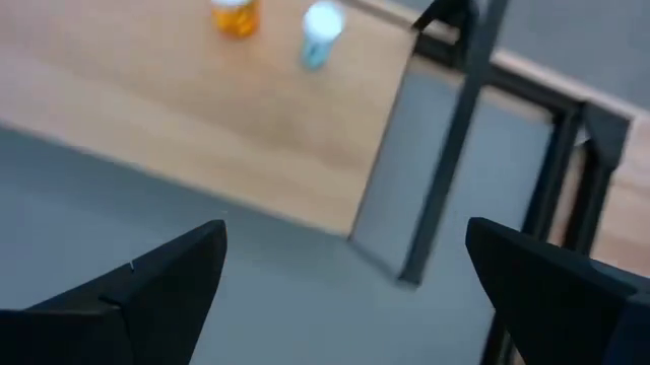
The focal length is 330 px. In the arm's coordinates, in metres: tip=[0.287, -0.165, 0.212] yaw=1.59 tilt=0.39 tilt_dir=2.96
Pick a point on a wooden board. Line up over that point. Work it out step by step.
Wooden board: at (197, 105)
Spot straight below the gripper: (319, 208)
Gap right in the image ≈ -0.101 m
Gap up in the image ≈ 0.085 m
Image right, in the arm's axes = (cos(yaw), sin(yaw)) = (cos(1.59), sin(1.59)) = (-0.019, 1.000)
Image up, in the arm's axes = (-sin(yaw), cos(yaw)) = (-1.000, -0.019)
Move = gap right × image right + gap up × image up = -0.101 × (-0.019, 1.000) + 0.085 × (-1.000, -0.019) = (-0.083, -0.103) m
Goal = tip + move = (0.287, -0.165) + (-0.083, -0.103) = (0.204, -0.268) m
Length of the move = √((-0.083)² + (-0.103)²) = 0.132 m
Lined up to begin with (within 0.02 m)? 0.132 ≥ 0.02, so no
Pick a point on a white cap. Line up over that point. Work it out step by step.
White cap: at (323, 20)
Spot straight below the gripper: (319, 208)
Gap right in the image ≈ -0.001 m
Gap up in the image ≈ 0.132 m
Image right, in the arm's axes = (cos(yaw), sin(yaw)) = (cos(1.59), sin(1.59)) = (-0.019, 1.000)
Image up, in the arm's axes = (-sin(yaw), cos(yaw)) = (-1.000, -0.019)
Move = gap right × image right + gap up × image up = -0.001 × (-0.019, 1.000) + 0.132 × (-1.000, -0.019) = (-0.132, -0.004) m
Goal = tip + move = (0.287, -0.165) + (-0.132, -0.004) = (0.155, -0.169) m
Length of the move = √((-0.132)² + (-0.004)²) = 0.132 m
Lined up to begin with (within 0.02 m)? 0.132 ≥ 0.02, so no
